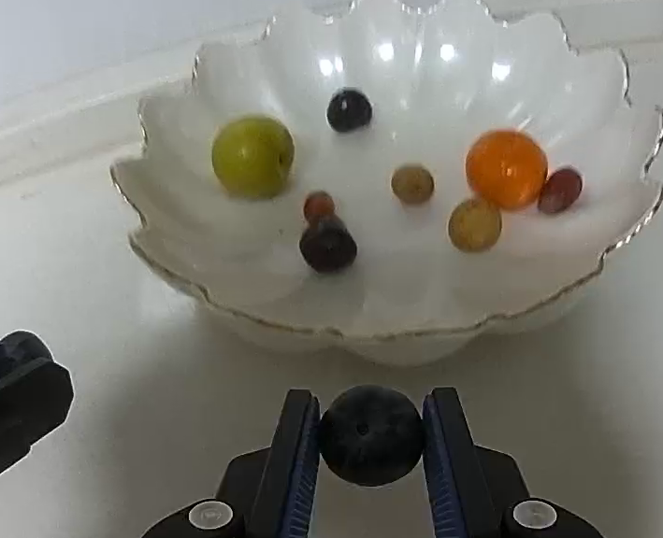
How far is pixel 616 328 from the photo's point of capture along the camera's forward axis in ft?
0.84

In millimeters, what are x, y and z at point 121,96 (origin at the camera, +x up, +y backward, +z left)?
(126, -395, 158)

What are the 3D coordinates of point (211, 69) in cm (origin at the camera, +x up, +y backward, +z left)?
(12.8, -35.2, 7.9)

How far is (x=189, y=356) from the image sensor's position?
0.936 feet

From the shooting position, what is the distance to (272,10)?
0.38 meters

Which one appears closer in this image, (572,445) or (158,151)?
(572,445)

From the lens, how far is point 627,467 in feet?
0.69

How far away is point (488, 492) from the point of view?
85mm

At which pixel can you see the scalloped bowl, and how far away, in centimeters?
[267,329], 20.7 centimeters

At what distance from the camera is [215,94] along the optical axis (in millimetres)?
354

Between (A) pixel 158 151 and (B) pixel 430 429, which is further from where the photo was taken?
(A) pixel 158 151

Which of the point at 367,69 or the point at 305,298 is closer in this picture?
the point at 305,298

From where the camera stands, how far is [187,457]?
0.25 metres

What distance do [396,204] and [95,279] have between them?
0.19 m

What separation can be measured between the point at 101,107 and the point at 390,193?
0.23 metres

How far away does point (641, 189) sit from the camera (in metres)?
0.23

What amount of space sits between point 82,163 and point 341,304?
0.26 metres

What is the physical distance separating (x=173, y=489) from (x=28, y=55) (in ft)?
1.07
